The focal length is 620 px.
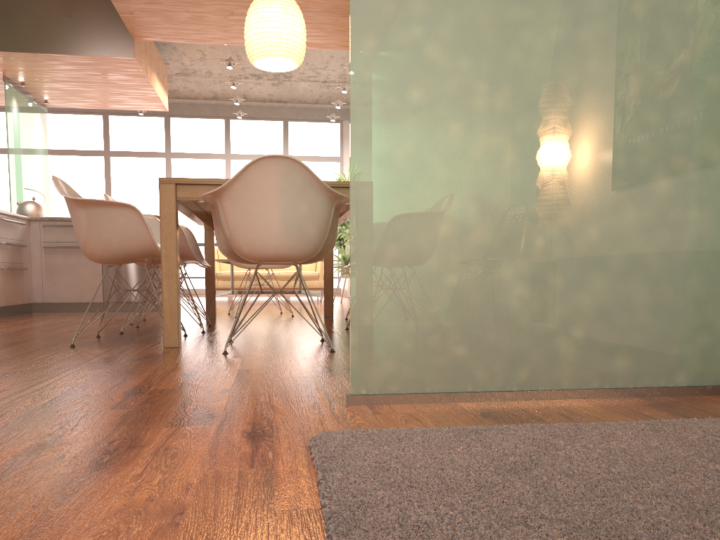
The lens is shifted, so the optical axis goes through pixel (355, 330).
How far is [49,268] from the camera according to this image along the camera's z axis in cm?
588

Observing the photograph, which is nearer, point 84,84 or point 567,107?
point 567,107

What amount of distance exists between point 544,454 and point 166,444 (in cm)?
75

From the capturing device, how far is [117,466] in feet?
3.72

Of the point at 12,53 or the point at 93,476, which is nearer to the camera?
the point at 93,476

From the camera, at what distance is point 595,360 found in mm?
1761

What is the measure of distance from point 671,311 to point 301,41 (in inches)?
126

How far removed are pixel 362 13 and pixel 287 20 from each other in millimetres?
2698

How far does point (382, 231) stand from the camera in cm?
165

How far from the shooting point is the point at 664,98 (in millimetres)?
1721

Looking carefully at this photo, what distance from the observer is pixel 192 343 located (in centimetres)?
320

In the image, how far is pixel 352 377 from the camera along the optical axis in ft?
5.48

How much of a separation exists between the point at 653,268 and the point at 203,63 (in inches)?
339

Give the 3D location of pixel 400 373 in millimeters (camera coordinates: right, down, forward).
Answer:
(122, 116, 1688)

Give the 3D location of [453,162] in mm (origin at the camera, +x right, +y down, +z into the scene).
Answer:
(261, -449, 1656)

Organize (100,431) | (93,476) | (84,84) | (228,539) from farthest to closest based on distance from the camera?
(84,84), (100,431), (93,476), (228,539)

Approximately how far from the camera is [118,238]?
304 centimetres

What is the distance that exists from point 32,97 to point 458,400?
820cm

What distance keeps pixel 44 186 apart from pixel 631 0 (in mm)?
8281

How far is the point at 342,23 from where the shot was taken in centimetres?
603

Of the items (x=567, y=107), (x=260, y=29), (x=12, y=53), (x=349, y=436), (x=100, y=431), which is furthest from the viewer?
(x=12, y=53)

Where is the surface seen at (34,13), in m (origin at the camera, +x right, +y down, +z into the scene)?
(-3.27, -3.23, 6.31)

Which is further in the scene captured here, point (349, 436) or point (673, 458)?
point (349, 436)
